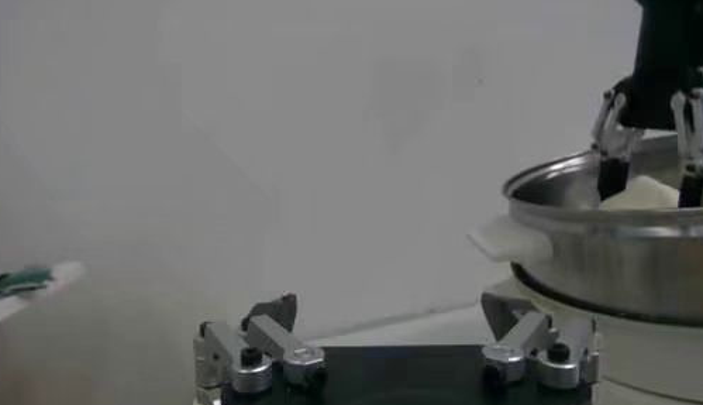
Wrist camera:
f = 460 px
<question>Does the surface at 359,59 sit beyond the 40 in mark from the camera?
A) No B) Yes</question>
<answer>A</answer>
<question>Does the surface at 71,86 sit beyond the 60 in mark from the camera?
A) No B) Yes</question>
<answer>A</answer>
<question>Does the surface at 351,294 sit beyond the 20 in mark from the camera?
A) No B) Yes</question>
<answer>B</answer>
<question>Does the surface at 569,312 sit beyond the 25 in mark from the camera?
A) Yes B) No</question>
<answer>B</answer>
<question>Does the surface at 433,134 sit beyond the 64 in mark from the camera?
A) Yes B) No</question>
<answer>B</answer>
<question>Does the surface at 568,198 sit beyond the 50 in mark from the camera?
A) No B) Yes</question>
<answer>A</answer>
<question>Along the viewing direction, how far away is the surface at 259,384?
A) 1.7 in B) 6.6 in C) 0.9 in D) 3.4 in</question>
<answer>B</answer>
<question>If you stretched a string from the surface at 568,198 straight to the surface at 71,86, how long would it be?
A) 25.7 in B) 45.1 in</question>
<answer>A</answer>
